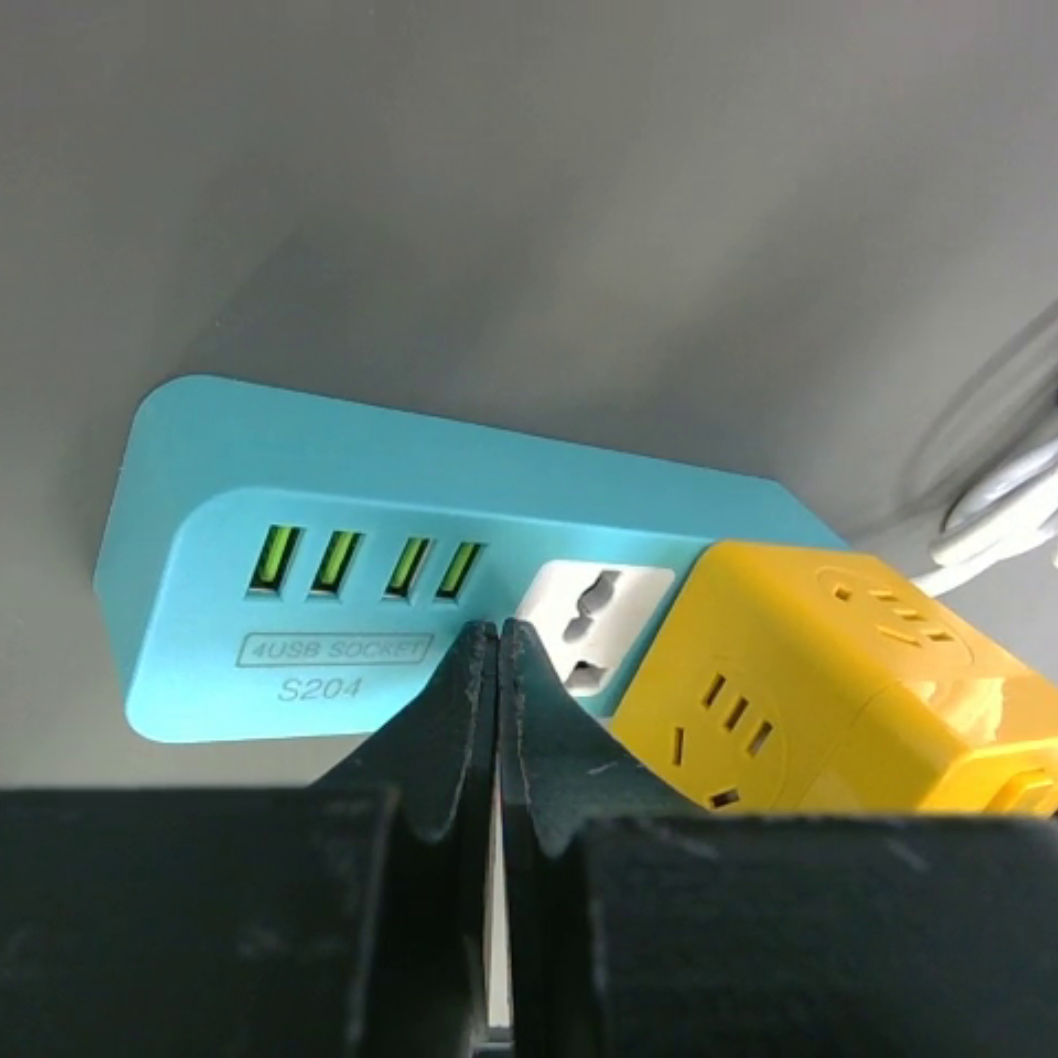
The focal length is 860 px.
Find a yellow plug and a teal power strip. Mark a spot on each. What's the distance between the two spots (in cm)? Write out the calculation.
Yellow plug: pixel (805, 684), depth ≈ 14.5 cm
Teal power strip: pixel (300, 552), depth ≈ 12.5 cm
Gap across the image ≈ 8.4 cm
Depth gap = 14.5 − 12.5 = 2.0 cm
Distance = √(gap across the image² + depth gap²) = √(8.4² + 2.0²) = 8.6 cm
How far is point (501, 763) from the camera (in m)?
0.088
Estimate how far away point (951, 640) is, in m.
0.163
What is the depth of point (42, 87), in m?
0.104
